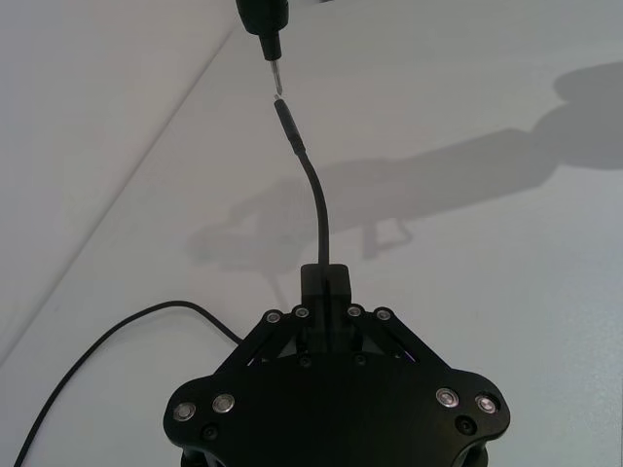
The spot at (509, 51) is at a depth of 0.399 meters.
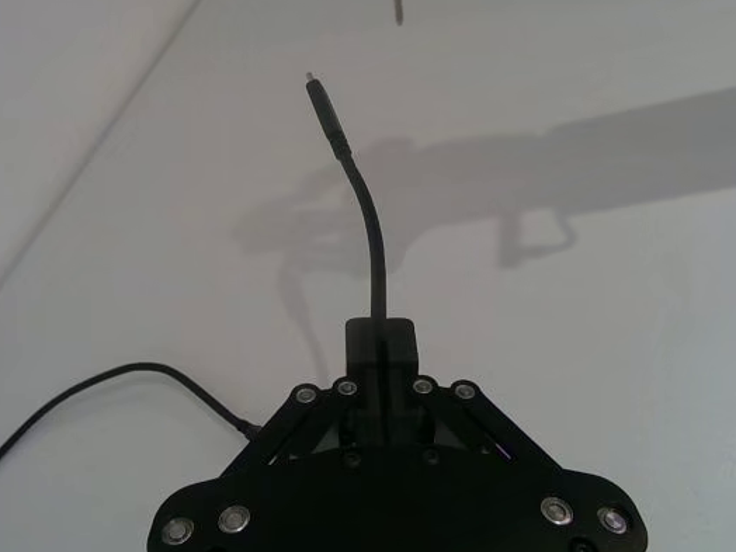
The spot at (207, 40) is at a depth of 0.557 meters.
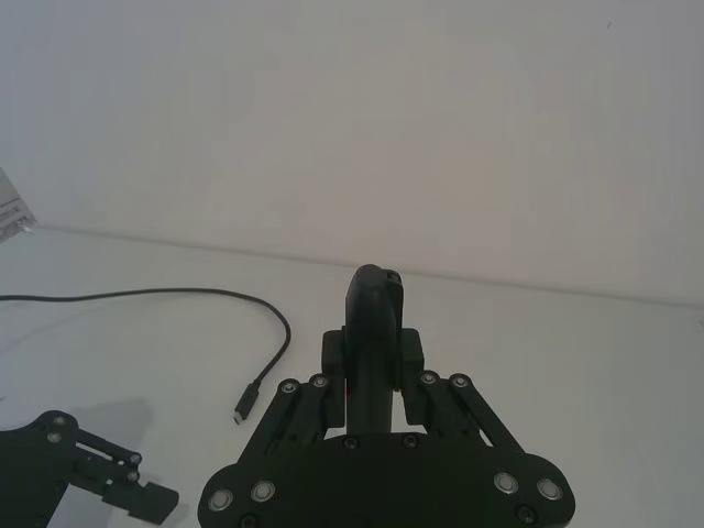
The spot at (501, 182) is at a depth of 0.504 meters.
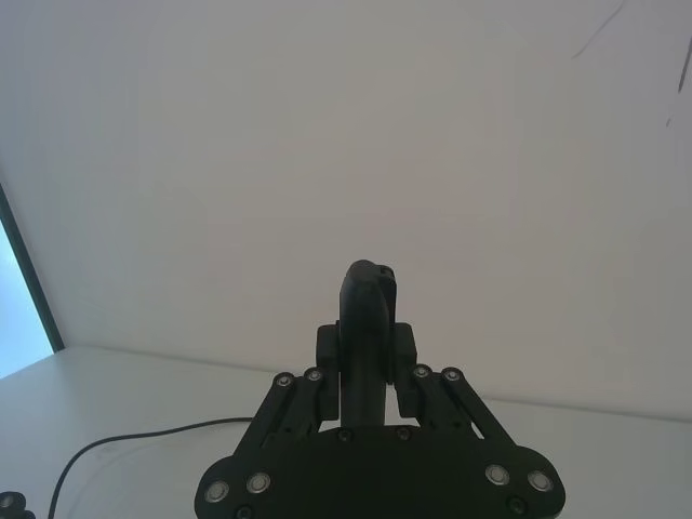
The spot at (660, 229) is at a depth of 0.384 meters.
